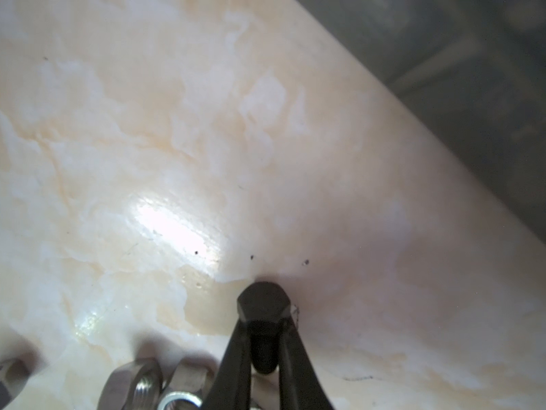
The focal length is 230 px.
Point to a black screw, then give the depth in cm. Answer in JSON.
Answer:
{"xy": [264, 301], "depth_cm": 8.9}

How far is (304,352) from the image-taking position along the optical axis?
7.4 cm

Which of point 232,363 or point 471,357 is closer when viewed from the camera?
point 232,363

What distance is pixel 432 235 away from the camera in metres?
0.09

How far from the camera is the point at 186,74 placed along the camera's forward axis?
0.262 feet

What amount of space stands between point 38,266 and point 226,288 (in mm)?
85

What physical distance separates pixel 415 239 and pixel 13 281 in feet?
0.57

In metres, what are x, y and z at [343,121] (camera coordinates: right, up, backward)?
(0.025, 0.028, -0.081)

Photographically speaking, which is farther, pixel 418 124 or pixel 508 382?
pixel 508 382

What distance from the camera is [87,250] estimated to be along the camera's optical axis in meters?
0.10

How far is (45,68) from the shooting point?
8.1 cm

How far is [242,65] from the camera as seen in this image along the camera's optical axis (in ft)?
0.26

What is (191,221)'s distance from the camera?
9.2 centimetres

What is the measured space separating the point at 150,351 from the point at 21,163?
0.304 feet

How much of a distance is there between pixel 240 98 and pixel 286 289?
0.237 feet

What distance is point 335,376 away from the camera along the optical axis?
0.343ft

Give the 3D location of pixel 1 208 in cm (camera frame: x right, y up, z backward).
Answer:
(-11.6, -0.1, -9.4)
